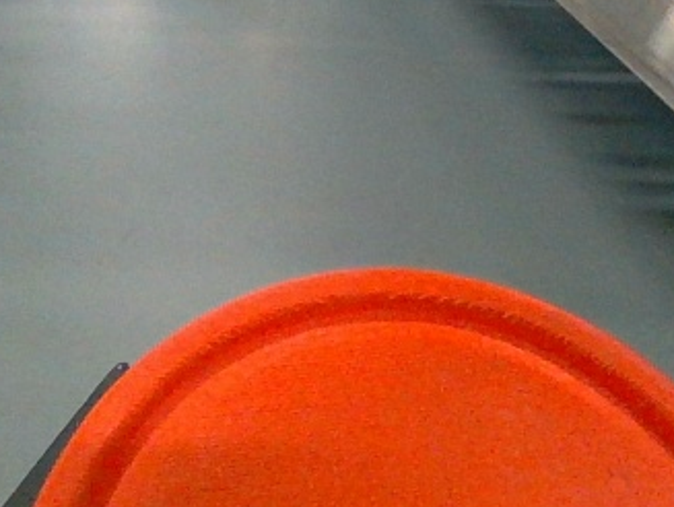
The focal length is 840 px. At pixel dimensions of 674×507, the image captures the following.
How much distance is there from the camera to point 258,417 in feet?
0.252

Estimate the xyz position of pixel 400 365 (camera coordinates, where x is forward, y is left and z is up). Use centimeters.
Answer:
(7.6, -0.5, -1.0)

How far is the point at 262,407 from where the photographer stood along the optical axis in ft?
0.251

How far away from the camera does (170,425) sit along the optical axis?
76 millimetres

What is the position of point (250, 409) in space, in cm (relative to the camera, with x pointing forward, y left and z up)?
(7.6, 0.8, -1.4)

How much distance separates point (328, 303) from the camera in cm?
7.5

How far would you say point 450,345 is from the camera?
0.249 ft

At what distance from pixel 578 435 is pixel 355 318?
0.075 feet

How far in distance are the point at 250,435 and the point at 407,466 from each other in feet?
0.049

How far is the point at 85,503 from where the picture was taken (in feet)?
0.247

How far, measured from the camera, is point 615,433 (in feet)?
0.255

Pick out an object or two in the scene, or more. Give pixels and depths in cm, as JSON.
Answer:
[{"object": "capacitor", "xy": [431, 493], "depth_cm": 7.9}]

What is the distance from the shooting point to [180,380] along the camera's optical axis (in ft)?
0.247
